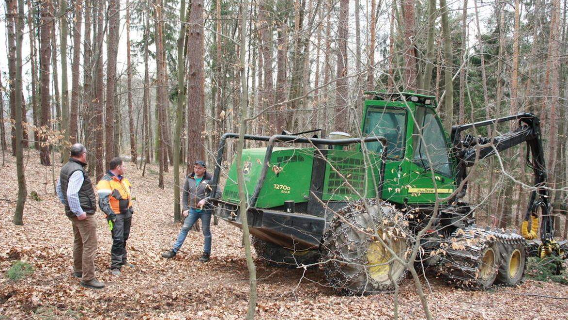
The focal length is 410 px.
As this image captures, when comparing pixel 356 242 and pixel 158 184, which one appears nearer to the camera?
pixel 356 242

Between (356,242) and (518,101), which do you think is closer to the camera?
(356,242)

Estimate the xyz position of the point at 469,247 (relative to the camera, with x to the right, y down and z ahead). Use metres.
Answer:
(3.04, 1.43, 6.75)

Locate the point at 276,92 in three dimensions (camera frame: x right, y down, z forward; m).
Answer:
(-0.23, -1.98, 12.14)

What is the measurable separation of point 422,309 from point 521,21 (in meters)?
15.0

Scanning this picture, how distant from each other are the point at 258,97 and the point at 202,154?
5656mm

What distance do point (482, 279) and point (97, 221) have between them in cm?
895

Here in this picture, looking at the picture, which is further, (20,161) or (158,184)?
(158,184)

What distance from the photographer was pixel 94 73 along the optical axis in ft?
51.6

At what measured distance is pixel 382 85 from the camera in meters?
5.56

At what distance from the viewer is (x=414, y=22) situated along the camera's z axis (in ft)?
34.4

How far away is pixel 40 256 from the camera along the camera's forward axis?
21.2 feet

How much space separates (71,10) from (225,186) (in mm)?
4881

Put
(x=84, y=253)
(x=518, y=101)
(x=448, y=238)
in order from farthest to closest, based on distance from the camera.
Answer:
(x=518, y=101)
(x=448, y=238)
(x=84, y=253)

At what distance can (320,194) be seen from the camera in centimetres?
597

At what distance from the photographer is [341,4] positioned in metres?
11.4

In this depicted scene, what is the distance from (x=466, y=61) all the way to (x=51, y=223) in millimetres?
9189

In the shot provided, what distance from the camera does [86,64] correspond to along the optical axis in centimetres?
1963

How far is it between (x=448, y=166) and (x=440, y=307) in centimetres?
263

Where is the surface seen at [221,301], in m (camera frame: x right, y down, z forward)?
(-0.81, 1.81, 5.28)

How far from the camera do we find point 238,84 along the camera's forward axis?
52.6 ft

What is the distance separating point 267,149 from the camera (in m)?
5.72

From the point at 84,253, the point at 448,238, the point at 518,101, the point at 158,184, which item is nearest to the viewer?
the point at 84,253
